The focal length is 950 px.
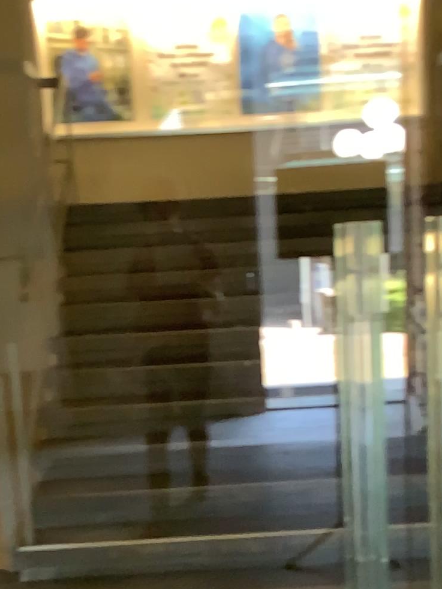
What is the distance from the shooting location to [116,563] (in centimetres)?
419

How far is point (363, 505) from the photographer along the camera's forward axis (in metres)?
2.46

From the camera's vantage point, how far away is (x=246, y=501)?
456 centimetres

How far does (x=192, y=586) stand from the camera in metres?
4.08
